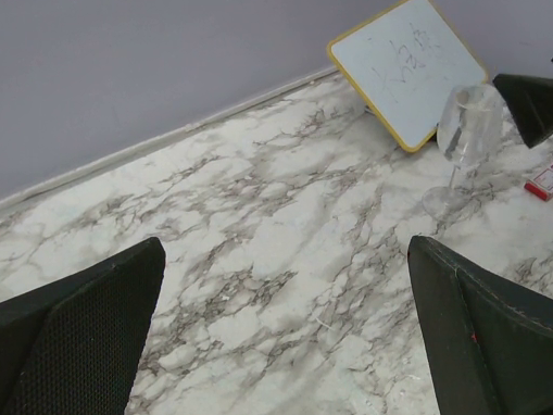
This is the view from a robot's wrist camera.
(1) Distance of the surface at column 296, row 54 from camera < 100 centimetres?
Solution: Yes.
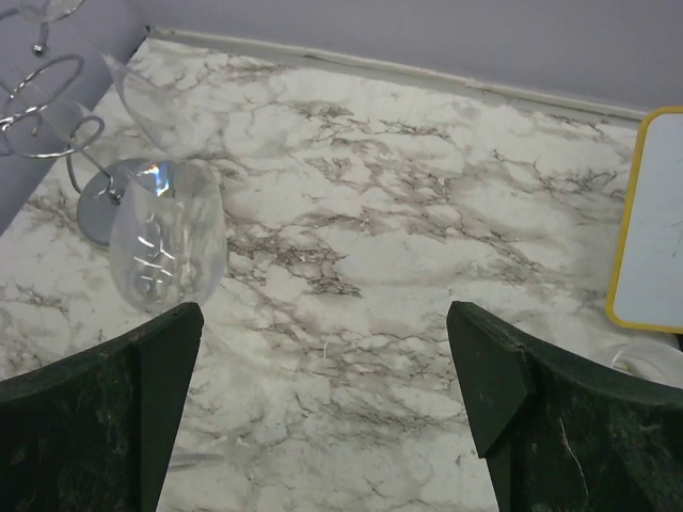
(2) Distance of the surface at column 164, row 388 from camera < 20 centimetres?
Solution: Yes.
